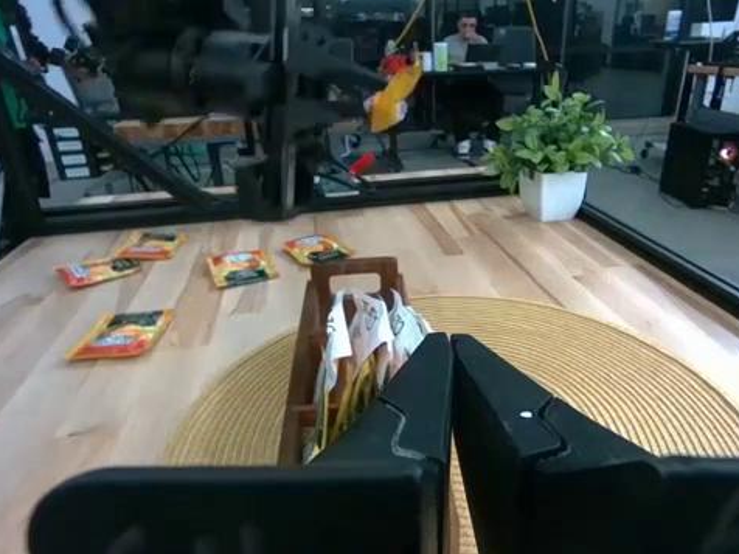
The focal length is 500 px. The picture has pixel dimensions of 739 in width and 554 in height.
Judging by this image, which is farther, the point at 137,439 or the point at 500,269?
the point at 500,269

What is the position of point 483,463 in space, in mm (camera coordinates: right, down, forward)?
(18, 30, 80)

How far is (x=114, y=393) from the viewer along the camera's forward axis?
0.38 m

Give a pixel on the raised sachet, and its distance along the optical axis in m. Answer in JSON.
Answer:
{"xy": [393, 92], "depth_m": 0.322}

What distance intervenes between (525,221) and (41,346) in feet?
1.79

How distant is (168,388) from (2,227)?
467 mm

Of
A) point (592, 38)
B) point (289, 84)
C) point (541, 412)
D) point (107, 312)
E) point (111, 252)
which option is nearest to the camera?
point (541, 412)

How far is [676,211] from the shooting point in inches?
122.04

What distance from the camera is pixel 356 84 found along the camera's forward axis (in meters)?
0.33

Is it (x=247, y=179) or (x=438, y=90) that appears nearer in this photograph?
(x=247, y=179)

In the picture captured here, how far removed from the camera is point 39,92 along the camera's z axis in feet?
2.11

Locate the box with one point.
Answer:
(323, 363)

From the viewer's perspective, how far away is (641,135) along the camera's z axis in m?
4.29

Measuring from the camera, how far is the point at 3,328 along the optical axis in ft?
1.59

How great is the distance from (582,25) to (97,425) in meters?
4.95

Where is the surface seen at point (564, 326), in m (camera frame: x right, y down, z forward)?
(0.166, 0.042, 0.419)

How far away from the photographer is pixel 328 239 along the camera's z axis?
2.061 ft

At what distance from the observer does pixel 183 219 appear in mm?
723

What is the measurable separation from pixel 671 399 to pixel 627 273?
208mm
